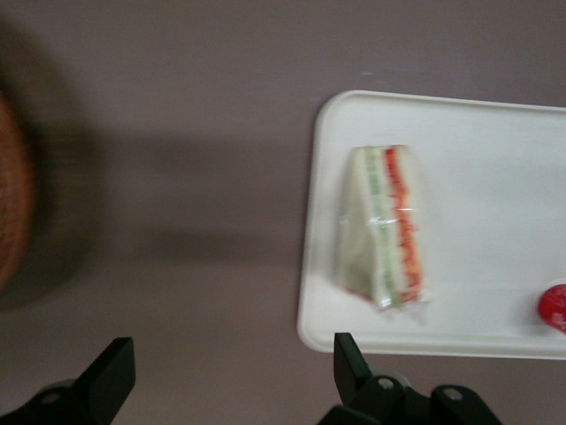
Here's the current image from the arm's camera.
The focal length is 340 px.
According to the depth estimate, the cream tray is 32.7 centimeters from the camera.
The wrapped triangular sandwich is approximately 7.7 centimeters in width.
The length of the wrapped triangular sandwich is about 14.9 centimeters.
